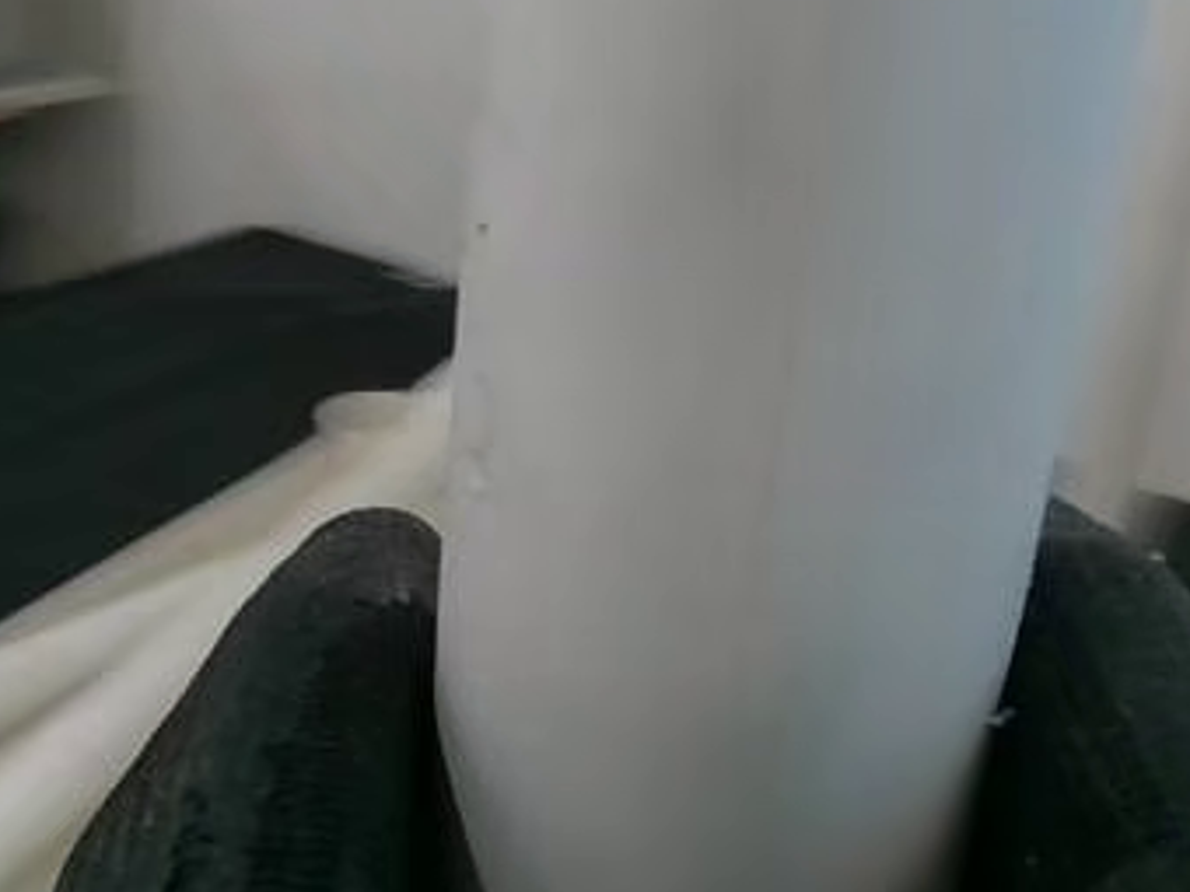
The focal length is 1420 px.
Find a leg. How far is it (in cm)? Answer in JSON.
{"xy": [792, 250], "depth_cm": 5.8}
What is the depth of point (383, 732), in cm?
6.9
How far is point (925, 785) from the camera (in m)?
0.068
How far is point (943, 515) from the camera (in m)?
0.062
